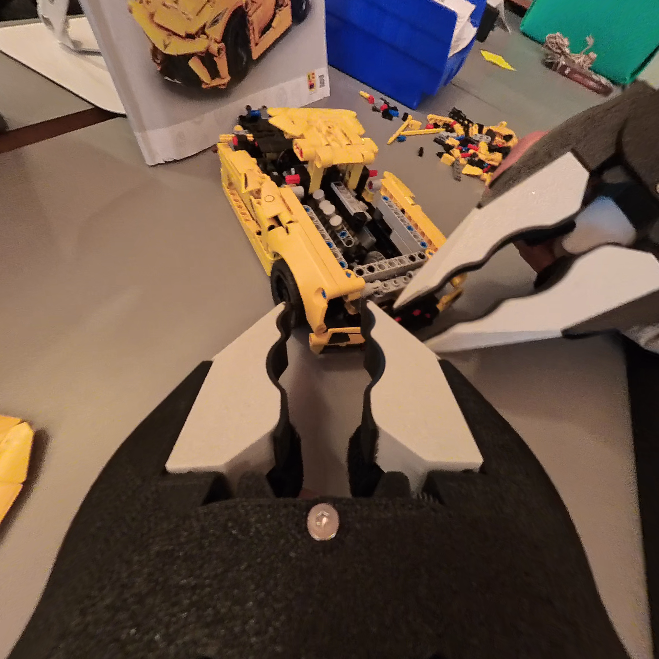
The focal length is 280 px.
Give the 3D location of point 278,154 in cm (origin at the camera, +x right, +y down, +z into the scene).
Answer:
(-3.5, -11.8, 18.6)

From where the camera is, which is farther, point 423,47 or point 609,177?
point 423,47

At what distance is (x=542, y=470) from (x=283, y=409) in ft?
0.205

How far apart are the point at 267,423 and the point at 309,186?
15.9 cm

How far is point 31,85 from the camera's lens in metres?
0.238

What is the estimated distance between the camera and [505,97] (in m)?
0.546

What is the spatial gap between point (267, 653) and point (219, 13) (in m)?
0.347

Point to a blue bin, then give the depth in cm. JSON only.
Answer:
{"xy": [399, 46], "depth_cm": 36.0}

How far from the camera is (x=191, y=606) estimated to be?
0.040 m

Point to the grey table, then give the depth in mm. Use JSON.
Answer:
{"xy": [107, 267], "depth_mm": 176}

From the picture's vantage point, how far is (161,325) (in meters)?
0.166

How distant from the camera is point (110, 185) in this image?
20.8 cm

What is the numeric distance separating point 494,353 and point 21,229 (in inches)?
13.24

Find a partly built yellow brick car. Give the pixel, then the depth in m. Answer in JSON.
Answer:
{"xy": [313, 228], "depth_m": 0.158}

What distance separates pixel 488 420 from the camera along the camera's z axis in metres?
0.073

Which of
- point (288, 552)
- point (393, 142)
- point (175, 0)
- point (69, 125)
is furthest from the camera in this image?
point (393, 142)

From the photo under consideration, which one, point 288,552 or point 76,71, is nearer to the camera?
point 288,552

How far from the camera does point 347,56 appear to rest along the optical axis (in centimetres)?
39.6

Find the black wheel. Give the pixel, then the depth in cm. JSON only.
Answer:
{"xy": [285, 289], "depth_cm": 16.6}

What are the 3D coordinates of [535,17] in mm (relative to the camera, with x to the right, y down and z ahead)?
(677, -1023, 906)

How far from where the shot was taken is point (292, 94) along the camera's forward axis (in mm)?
317
